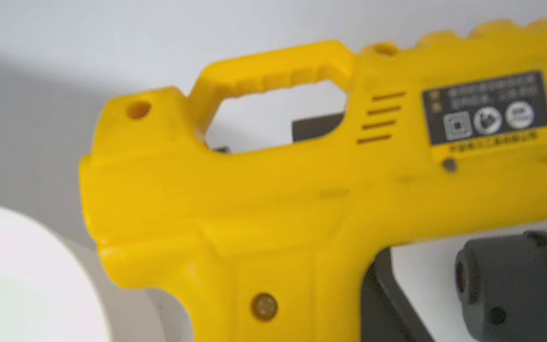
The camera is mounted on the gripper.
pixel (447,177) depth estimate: 8.9 centimetres.
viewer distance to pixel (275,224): 8.5 centimetres.
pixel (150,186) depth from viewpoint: 8.6 centimetres.
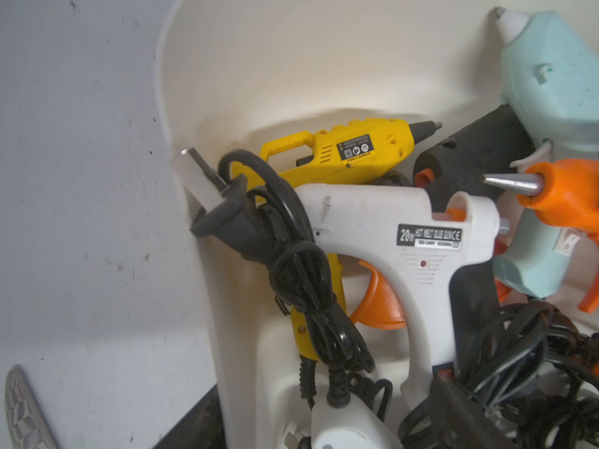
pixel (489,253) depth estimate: 9.8 centimetres.
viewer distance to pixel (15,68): 16.2 centimetres.
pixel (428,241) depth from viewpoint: 9.6 centimetres.
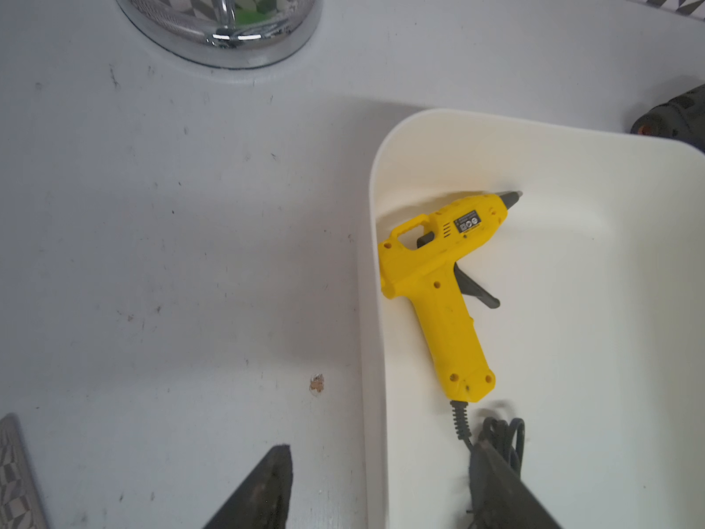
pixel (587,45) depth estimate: 33.7 centimetres.
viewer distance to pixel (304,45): 24.6 centimetres.
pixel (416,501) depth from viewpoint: 18.6 centimetres.
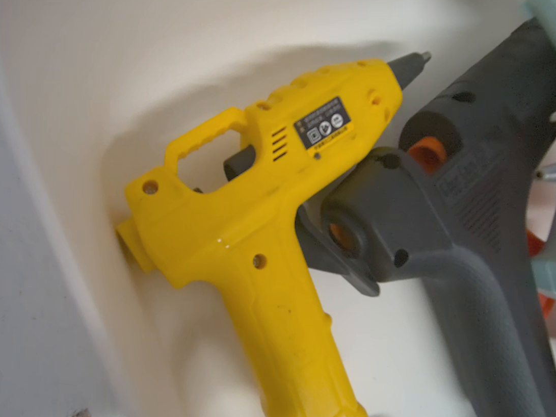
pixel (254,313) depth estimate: 10.2 centimetres.
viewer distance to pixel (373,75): 12.4 centimetres.
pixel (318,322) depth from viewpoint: 10.9 centimetres.
